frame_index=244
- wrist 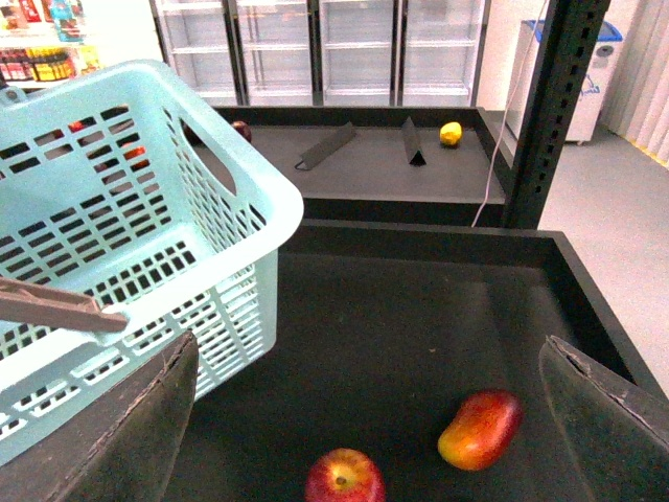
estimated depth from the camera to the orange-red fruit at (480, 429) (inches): 17.9
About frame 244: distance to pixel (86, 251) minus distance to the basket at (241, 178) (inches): 5.8
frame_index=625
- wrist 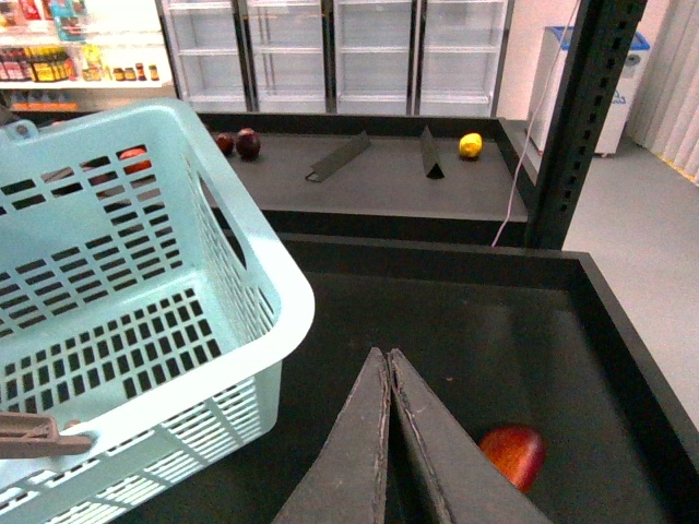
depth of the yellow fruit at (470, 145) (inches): 49.1
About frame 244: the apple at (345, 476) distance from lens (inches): 16.2
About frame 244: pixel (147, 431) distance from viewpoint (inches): 3.0
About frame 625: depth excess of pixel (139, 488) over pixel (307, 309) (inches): 2.5
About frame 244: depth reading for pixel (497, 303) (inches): 28.0
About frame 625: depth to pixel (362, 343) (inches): 26.3
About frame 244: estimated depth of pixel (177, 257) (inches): 18.8
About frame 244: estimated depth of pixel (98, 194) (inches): 16.5
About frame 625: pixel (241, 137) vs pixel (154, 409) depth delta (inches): 43.1
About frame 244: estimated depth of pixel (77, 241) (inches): 17.0
